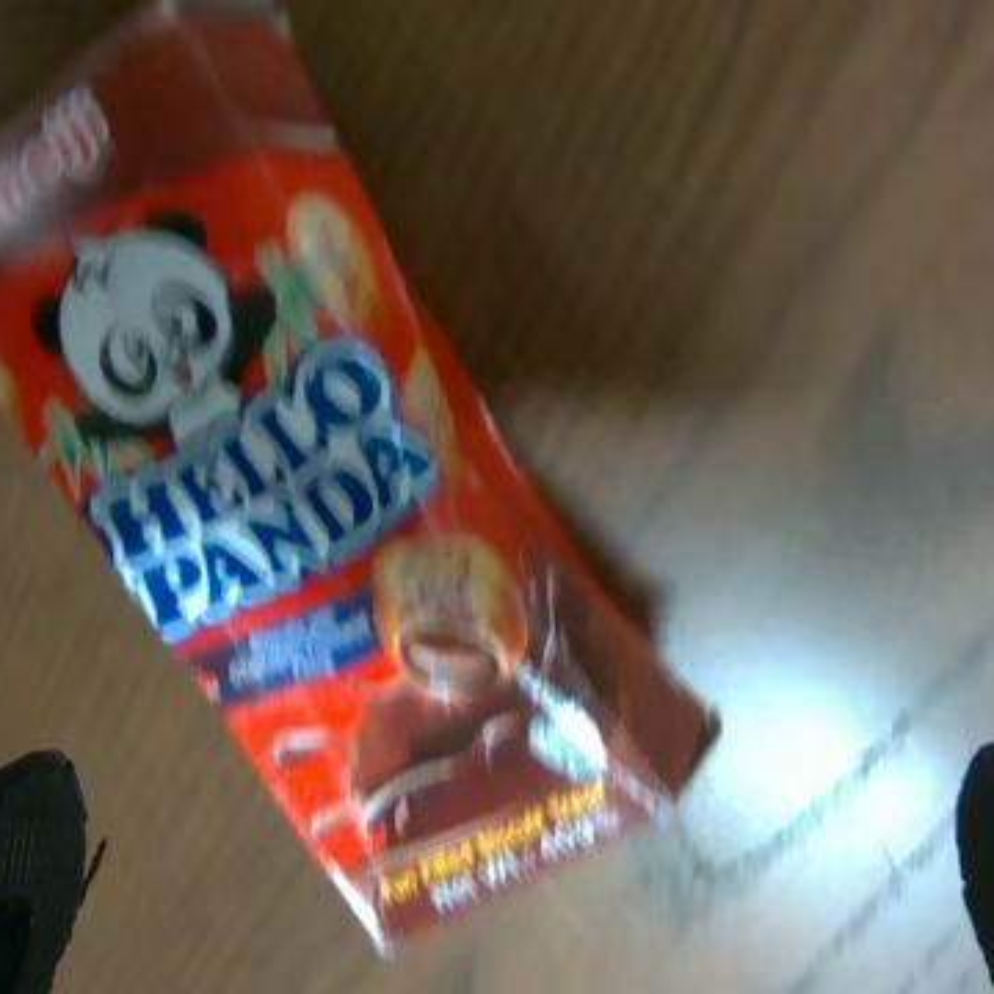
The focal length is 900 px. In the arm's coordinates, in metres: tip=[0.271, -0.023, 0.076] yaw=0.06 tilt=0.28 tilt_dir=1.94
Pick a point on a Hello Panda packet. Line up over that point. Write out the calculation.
Hello Panda packet: pixel (194, 329)
Spot straight below the gripper: (530, 683)
Gap right in the image ≈ -0.049 m
Gap up in the image ≈ 0.052 m
Image right, in the arm's axes = (cos(yaw), sin(yaw)) = (cos(0.06), sin(0.06)) = (0.998, 0.060)
Image up, in the arm's axes = (-sin(yaw), cos(yaw)) = (-0.060, 0.998)
Move = gap right × image right + gap up × image up = -0.049 × (0.998, 0.060) + 0.052 × (-0.060, 0.998) = (-0.052, 0.049) m
New position = tip + move = (0.271, -0.023) + (-0.052, 0.049) = (0.219, 0.026) m
Length of the move = √((-0.052)² + 0.049²) = 0.071 m
Lined up already (within 0.02 m)? 0.071 ≥ 0.02, so no
